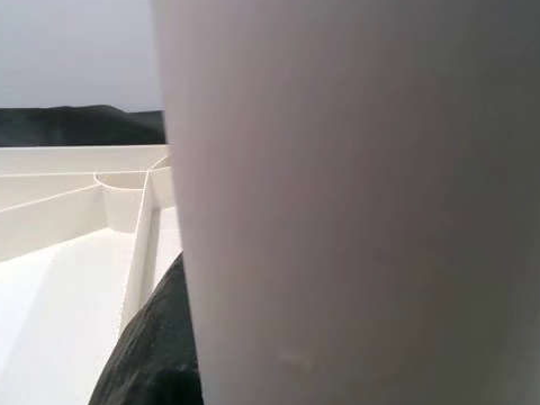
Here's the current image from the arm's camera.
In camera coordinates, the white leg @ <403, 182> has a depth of 5 centimeters.
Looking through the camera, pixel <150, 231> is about 28 centimeters away.
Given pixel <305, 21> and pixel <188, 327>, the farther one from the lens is pixel <188, 327>.
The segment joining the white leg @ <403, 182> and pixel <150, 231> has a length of 26 centimeters.
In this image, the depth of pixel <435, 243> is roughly 5 centimeters.
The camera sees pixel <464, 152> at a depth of 4 centimeters.
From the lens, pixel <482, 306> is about 5 centimeters away.
